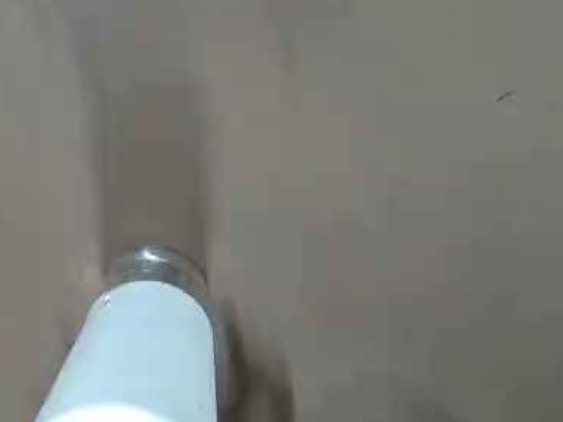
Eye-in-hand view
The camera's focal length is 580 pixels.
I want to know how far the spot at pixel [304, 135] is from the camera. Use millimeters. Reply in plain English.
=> Depth: 325 mm.
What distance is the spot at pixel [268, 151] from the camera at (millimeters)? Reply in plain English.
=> I'd estimate 324 mm.
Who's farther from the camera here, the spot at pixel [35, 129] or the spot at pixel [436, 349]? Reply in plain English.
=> The spot at pixel [436, 349] is further.
